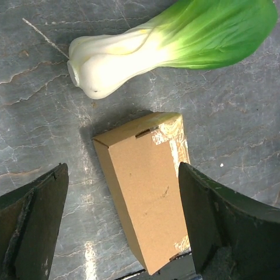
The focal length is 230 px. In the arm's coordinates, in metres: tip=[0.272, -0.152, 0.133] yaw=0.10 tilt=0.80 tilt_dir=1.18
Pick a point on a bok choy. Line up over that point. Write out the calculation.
Bok choy: at (169, 41)
Spot straight below the gripper: (75, 140)
Offset right in the picture ≈ 0.080 m
Offset up in the picture ≈ 0.099 m
Picture right, in the arm's axes = (cos(yaw), sin(yaw)) = (cos(0.10), sin(0.10)) = (0.995, 0.100)
Picture up, in the arm's axes = (-sin(yaw), cos(yaw)) = (-0.100, 0.995)
Move = offset right · picture right + offset up · picture up = 0.080 · (0.995, 0.100) + 0.099 · (-0.100, 0.995) = (0.070, 0.107) m
Target = tip + move = (0.272, -0.152) + (0.070, 0.107) = (0.342, -0.045) m
Length of the move = √(0.070² + 0.107²) = 0.128 m
Already lined up (within 0.02 m)? 0.128 ≥ 0.02, so no
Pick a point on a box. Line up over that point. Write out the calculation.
Box: at (146, 187)
Spot straight below the gripper: (75, 140)
Offset right in the picture ≈ 0.064 m
Offset up in the picture ≈ -0.051 m
Picture right, in the arm's axes = (cos(yaw), sin(yaw)) = (cos(0.10), sin(0.10)) = (0.995, 0.100)
Picture up, in the arm's axes = (-sin(yaw), cos(yaw)) = (-0.100, 0.995)
Move = offset right · picture right + offset up · picture up = 0.064 · (0.995, 0.100) + (-0.051) · (-0.100, 0.995) = (0.069, -0.044) m
Target = tip + move = (0.272, -0.152) + (0.069, -0.044) = (0.341, -0.196) m
Length of the move = √(0.069² + (-0.044)²) = 0.082 m
Already lined up (within 0.02 m)? 0.082 ≥ 0.02, so no
